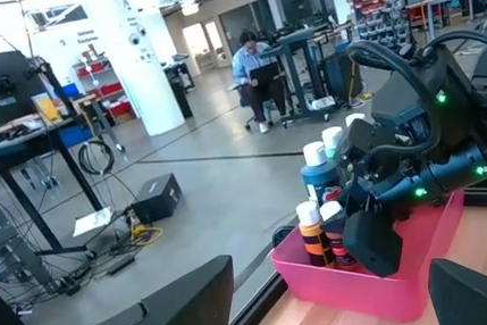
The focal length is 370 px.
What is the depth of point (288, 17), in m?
4.257
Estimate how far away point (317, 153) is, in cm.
46.6
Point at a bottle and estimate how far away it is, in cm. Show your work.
Location: (319, 172)
Edges: (309, 143), (329, 200)
Span in the image = √((329 − 309)² + (200 − 143)²) = 60 px
Physical span ≈ 7.7 cm
Distance from the camera = focal length × physical span ÷ span in the image = 370 × 7.7 ÷ 60 = 47.5 cm
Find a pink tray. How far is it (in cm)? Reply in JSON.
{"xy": [389, 299], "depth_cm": 38.0}
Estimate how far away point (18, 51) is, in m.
2.490
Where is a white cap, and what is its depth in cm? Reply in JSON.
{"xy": [313, 149], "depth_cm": 46.7}
